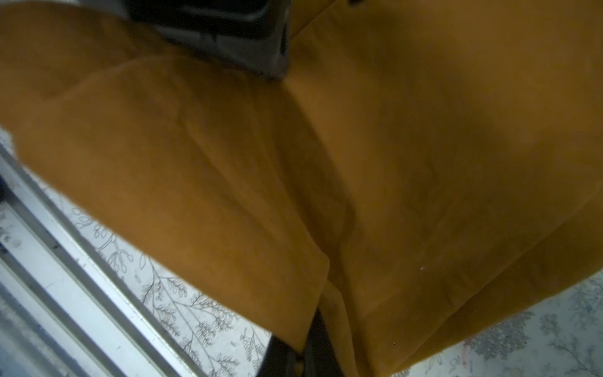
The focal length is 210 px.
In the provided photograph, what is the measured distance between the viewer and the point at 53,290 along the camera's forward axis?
0.515ft

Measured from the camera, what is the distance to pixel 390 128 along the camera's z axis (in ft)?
0.453

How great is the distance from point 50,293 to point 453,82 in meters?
0.316

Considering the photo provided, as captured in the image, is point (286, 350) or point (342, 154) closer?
point (286, 350)

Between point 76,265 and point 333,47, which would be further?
point 76,265

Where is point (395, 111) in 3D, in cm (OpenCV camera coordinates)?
(6.4, -4.6, 13.7)

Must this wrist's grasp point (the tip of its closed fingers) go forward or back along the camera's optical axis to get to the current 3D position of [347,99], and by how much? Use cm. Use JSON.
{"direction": "forward", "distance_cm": 4.0}

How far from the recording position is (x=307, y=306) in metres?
0.084

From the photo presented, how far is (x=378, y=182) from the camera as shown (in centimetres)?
14.2

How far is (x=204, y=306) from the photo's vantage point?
0.164m

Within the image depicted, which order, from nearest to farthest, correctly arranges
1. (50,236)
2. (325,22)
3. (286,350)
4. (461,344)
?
1. (286,350)
2. (325,22)
3. (50,236)
4. (461,344)

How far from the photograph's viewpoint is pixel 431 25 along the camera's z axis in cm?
13.0

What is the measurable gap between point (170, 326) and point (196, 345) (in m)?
0.025

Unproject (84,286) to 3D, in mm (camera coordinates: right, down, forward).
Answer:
(-160, 69, 158)

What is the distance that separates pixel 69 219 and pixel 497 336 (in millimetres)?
350

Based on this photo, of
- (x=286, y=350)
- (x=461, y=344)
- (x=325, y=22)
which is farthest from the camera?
(x=461, y=344)

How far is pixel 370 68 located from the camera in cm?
13.4

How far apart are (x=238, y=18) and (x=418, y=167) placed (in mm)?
131

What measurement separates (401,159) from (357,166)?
1.19 inches

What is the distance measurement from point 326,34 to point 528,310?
26.1 cm

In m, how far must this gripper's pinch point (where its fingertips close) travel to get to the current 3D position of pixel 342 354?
0.064

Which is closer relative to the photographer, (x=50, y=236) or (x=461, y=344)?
(x=50, y=236)

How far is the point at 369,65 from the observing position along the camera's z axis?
13.3 centimetres

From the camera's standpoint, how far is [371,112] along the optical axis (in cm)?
13.6

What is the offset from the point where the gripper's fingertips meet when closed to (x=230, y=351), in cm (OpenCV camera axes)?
(-5.4, 7.0, 7.2)

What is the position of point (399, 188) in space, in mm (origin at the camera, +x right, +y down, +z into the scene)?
(69, 0, 144)

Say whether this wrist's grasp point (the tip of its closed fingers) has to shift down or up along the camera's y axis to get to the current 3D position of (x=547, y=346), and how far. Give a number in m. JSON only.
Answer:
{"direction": "down", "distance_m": 0.077}
